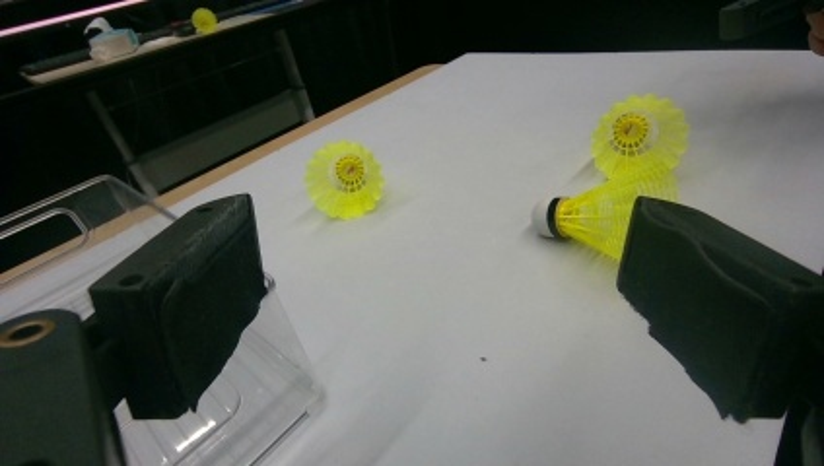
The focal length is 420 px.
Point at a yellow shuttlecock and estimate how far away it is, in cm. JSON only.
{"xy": [344, 177], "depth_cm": 35.3}
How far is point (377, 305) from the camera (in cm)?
26.4
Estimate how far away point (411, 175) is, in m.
0.399
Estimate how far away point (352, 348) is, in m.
0.239
